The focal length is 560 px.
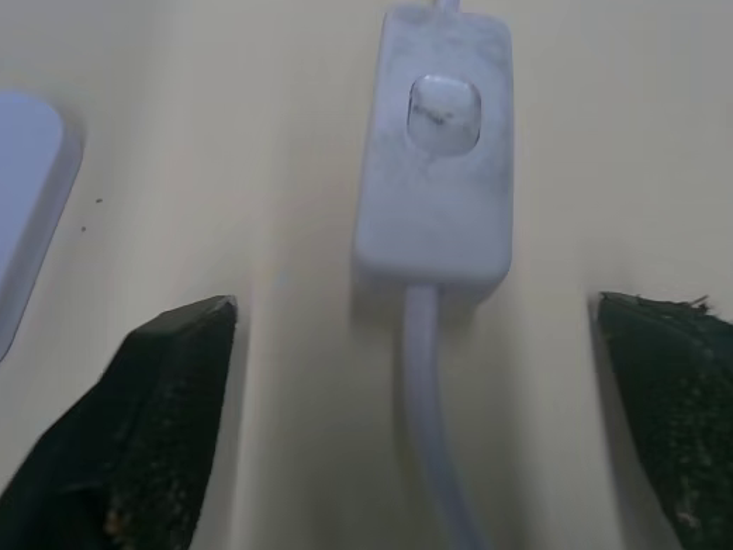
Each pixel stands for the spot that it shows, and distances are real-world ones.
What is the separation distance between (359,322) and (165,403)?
5.1 cm

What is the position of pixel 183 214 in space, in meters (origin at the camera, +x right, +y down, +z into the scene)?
(-0.044, -0.015, 0.133)

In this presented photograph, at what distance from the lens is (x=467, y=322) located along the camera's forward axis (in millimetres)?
113

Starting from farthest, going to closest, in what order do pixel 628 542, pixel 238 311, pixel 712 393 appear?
pixel 238 311 → pixel 628 542 → pixel 712 393

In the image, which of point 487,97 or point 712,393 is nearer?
point 712,393

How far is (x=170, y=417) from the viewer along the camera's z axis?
0.07 m

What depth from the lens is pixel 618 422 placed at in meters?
0.10

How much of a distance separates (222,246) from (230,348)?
35 mm

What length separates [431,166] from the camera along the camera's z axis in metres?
0.10

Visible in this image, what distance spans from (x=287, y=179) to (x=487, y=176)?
0.178ft

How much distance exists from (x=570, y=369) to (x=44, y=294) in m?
0.12

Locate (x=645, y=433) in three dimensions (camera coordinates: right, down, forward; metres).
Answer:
(0.043, 0.025, 0.085)

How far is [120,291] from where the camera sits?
0.418ft

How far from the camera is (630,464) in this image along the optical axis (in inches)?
3.91

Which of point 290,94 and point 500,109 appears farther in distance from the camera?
point 290,94

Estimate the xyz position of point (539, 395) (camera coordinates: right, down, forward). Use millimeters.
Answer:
(33, 23, 107)

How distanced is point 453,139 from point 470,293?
0.090 feet

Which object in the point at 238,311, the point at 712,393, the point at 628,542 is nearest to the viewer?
the point at 712,393

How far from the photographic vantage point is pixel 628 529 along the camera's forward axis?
0.312 ft

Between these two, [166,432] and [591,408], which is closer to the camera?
[166,432]

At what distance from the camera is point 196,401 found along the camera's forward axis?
80mm

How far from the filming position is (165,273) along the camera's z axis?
0.417 ft

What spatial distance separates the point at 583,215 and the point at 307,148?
0.07m
